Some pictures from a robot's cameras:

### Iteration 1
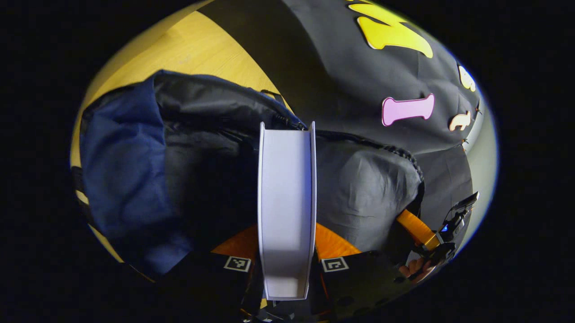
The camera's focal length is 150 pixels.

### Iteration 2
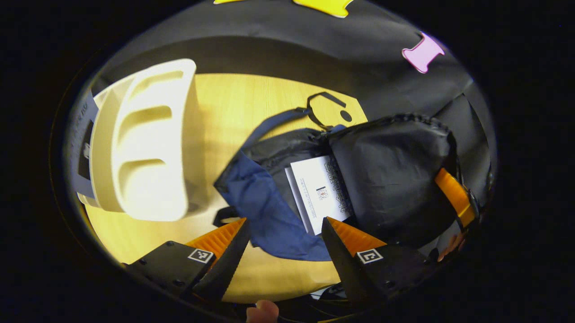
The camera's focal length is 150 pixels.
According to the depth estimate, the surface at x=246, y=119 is 324 mm from the camera.
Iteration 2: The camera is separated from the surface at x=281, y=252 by 237 mm.
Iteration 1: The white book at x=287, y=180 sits 98 mm from the camera.
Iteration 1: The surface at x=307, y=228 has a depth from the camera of 91 mm.
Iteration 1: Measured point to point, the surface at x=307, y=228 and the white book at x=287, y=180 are 42 mm apart.
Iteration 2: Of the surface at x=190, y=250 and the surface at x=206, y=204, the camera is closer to the surface at x=190, y=250.
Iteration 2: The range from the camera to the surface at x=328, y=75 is 385 mm.
